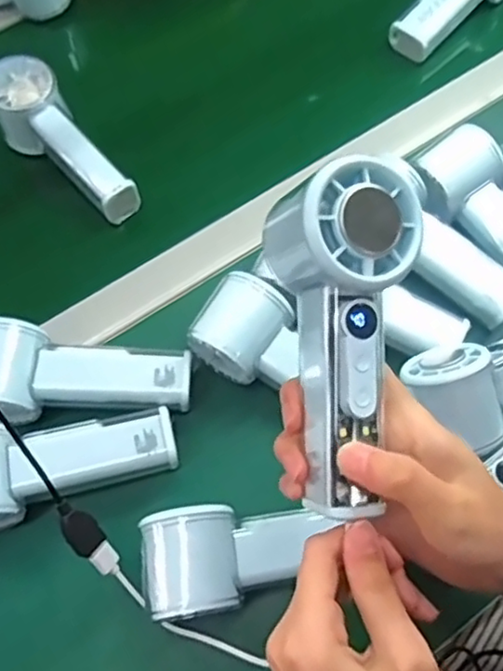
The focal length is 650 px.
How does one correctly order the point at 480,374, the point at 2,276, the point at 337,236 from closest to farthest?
the point at 337,236, the point at 480,374, the point at 2,276

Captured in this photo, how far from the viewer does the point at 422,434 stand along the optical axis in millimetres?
281

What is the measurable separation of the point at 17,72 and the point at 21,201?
266 millimetres

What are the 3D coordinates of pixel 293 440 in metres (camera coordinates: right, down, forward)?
(0.020, 0.049, 0.303)

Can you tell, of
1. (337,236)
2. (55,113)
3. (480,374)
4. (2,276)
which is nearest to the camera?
(337,236)

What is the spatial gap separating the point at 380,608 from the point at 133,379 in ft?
0.78

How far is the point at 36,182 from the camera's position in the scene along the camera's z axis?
79.3 cm

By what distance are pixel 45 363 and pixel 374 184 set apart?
0.880 feet

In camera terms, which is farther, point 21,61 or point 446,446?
point 21,61

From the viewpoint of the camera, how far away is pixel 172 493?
43.0cm

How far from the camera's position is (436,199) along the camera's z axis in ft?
1.56

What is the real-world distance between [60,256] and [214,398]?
0.45 metres

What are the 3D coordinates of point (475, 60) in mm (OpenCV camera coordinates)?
(237, -290, 676)

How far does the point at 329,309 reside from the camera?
11.10 inches

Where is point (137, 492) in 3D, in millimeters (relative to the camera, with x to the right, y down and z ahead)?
(-74, 103, 435)

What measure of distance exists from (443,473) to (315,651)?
8.7cm

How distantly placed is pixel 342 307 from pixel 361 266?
0.02 metres

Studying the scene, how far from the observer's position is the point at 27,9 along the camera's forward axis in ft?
2.10

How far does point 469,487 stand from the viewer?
27.1 centimetres

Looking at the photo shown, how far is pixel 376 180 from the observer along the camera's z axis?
0.28 meters

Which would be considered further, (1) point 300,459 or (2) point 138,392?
(2) point 138,392

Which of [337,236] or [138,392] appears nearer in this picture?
[337,236]

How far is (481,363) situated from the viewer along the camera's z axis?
0.40 m
